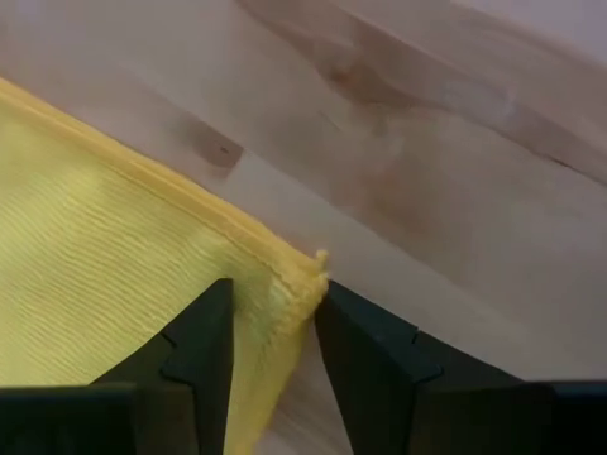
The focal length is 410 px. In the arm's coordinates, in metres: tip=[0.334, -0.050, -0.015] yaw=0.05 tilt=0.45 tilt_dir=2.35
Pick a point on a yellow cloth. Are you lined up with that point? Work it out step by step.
Yellow cloth: pixel (36, 245)
Going straight down, the gripper lands at: (285, 297)
Error right in the picture ≈ -0.071 m
Error up in the picture ≈ 0.014 m
Picture right, in the arm's axes = (cos(yaw), sin(yaw)) = (cos(0.05), sin(0.05)) = (0.999, 0.050)
Picture up, in the arm's axes = (-sin(yaw), cos(yaw)) = (-0.050, 0.999)
Move = error right × picture right + error up × picture up = -0.071 × (0.999, 0.050) + 0.014 × (-0.050, 0.999) = (-0.072, 0.010) m
Target = tip + move = (0.334, -0.050) + (-0.072, 0.010) = (0.262, -0.040) m
Length of the move = √((-0.072)² + 0.010²) = 0.073 m
Lined up (within 0.02 m)? 0.073 ≥ 0.02, so no
